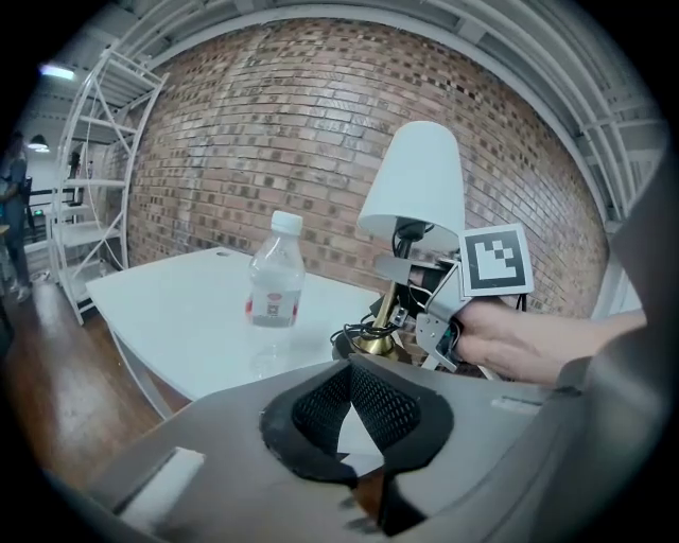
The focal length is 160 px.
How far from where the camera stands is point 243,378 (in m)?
0.185

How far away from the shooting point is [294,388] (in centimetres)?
6.9

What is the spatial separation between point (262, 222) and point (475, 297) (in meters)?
0.754

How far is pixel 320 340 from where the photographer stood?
1.050 feet

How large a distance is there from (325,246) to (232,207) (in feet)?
1.582

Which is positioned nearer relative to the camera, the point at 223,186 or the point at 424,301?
the point at 424,301

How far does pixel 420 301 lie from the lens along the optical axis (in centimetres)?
17.9

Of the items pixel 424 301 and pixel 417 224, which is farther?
pixel 417 224

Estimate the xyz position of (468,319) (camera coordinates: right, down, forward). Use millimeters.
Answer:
(122, 46, 130)

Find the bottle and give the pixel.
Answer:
[277,269]

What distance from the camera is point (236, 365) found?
20.0 cm

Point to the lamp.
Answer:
(415,191)

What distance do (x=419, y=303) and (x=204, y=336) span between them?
349 millimetres

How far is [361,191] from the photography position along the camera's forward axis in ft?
1.988

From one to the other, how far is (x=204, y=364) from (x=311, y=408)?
0.762 feet

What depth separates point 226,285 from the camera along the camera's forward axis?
1.305ft

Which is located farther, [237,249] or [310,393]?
[237,249]

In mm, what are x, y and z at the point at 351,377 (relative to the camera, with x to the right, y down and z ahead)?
(6, 71, 97)

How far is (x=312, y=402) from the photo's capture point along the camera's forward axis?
0.066 m
